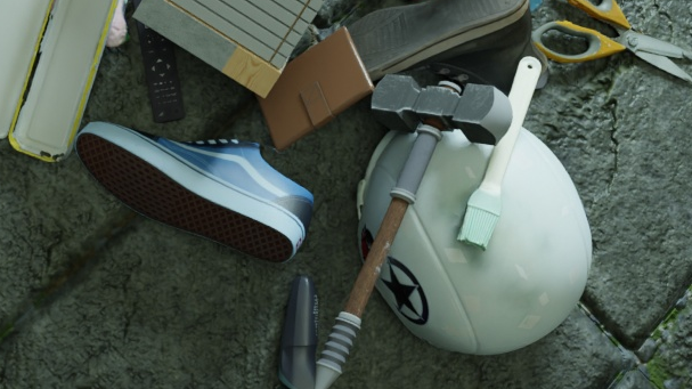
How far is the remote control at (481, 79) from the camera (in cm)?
117.9
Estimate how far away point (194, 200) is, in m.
1.01
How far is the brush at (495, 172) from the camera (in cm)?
101.5
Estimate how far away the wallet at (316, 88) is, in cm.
107.2
